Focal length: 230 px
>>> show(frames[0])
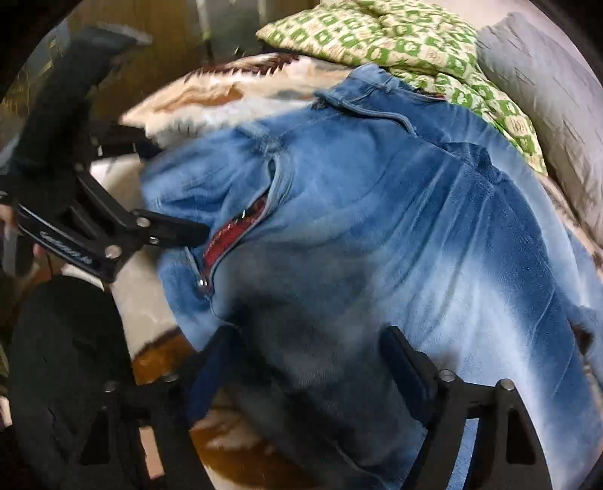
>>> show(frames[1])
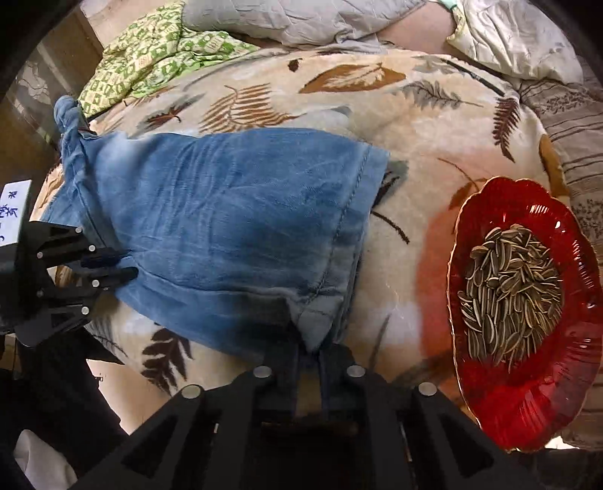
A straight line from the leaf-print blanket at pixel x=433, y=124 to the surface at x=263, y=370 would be 300 mm long.
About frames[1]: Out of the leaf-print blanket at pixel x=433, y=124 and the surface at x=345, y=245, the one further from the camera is the leaf-print blanket at pixel x=433, y=124.
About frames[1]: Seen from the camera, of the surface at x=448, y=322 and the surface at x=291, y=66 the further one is the surface at x=291, y=66.
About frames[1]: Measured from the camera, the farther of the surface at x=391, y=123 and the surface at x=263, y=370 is the surface at x=391, y=123.
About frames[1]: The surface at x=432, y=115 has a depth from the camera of 216 mm.
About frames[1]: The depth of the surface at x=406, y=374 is 136 mm.
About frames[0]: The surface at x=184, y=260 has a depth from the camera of 113 mm.
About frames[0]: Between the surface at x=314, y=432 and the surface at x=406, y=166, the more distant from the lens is the surface at x=406, y=166.
